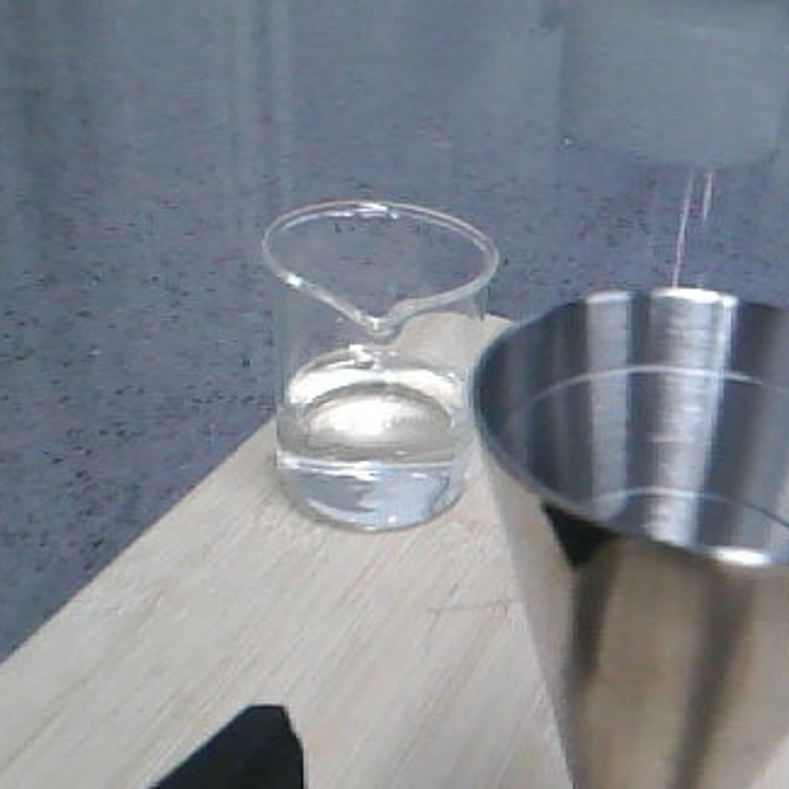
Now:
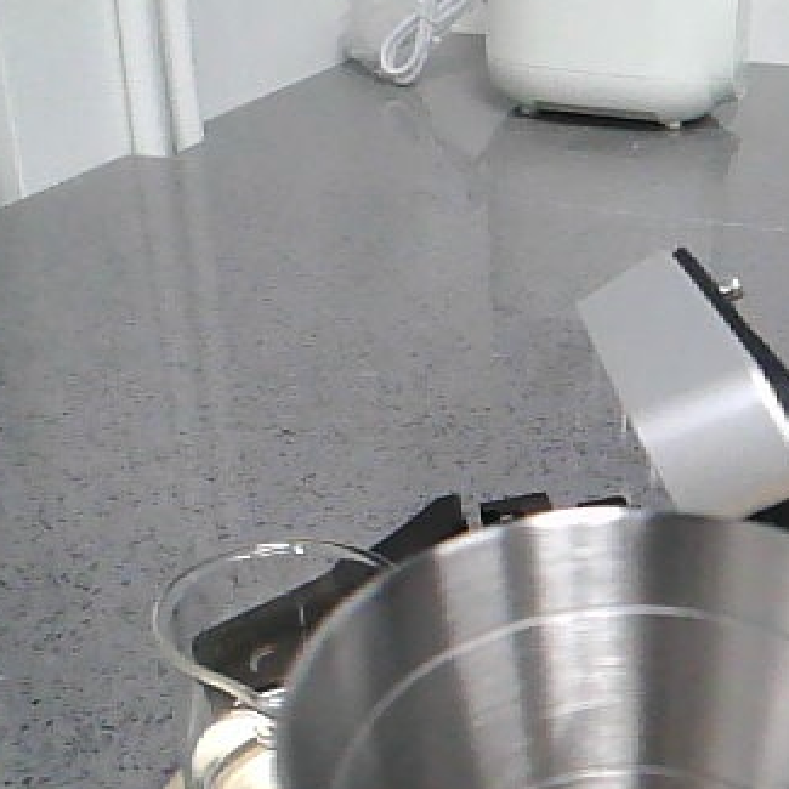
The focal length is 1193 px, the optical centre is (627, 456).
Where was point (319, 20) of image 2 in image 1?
out of view
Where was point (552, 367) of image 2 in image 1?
[622, 158]
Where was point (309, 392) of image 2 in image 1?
[386, 154]
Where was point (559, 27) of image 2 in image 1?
out of view
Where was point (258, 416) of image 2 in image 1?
[337, 169]
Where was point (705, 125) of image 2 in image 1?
out of view
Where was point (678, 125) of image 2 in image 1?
out of view
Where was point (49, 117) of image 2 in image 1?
out of view
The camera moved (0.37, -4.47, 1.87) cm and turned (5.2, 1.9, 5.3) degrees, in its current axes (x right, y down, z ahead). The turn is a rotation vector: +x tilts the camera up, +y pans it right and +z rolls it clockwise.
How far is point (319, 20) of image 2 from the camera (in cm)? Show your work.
Same point in image 1: out of view, so can't triangulate
Depth by eye ≈ 104.5 cm
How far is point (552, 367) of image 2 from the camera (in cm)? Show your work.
Same point in image 1: (622, 158)
Lens distortion: small
With the camera's turn undone = (622, 158) rotated by (-5.2, -1.9, -5.3) degrees = (561, 274)
Parallax in y = 274 - 367 = -93 px
Pixels from centre = 274 - 456 = -182 px
Depth = (focal length · move down - pixels from centre · move ahead) / parallax = (1193 · (-4.47) - (-182) · 1.87) / (-93) = (-5332.71 - (-340.34)) / (-93) = -4992.37 / (-93) = 53.7 cm
